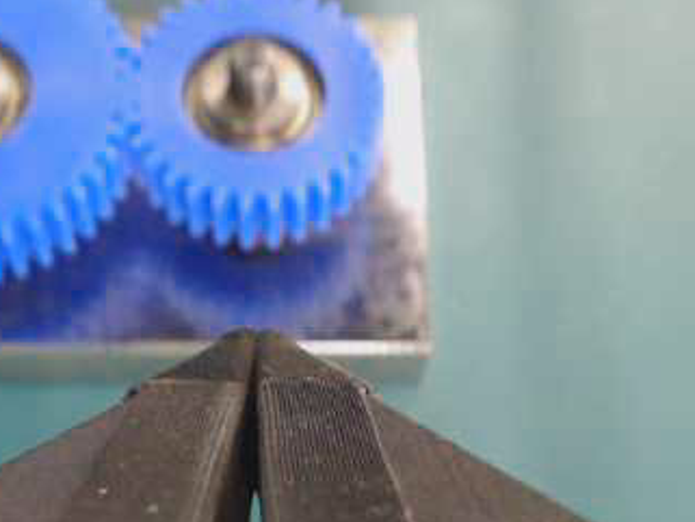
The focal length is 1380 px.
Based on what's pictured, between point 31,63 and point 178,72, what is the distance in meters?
0.032

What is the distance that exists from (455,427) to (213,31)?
0.105 metres

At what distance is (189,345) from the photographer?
312 millimetres

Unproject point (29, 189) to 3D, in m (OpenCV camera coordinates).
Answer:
(-0.065, -0.015, 0.282)

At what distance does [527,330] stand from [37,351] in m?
0.115

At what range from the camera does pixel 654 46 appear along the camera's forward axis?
0.370 m

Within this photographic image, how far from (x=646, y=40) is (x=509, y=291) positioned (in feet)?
0.278

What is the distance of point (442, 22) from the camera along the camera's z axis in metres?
0.371

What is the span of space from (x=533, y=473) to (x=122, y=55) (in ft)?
0.431

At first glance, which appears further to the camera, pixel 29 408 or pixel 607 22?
pixel 607 22

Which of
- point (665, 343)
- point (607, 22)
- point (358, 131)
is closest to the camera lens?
point (358, 131)

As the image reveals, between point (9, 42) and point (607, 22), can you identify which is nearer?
point (9, 42)

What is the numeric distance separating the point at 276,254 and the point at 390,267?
2.7 cm

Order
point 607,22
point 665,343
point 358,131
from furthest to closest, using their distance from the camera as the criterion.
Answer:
point 607,22
point 665,343
point 358,131

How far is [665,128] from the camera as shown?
35.9cm

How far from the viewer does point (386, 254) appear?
0.324 m

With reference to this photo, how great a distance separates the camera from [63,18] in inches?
11.83

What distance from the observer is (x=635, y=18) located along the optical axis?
374mm

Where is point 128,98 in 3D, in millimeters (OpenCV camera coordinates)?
(-47, -35, 295)

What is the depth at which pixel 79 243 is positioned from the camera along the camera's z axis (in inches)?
12.67

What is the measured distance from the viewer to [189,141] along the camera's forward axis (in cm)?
29.0

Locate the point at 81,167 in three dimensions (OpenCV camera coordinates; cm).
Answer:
(-5.5, -1.9, 28.5)

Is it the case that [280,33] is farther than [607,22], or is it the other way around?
[607,22]
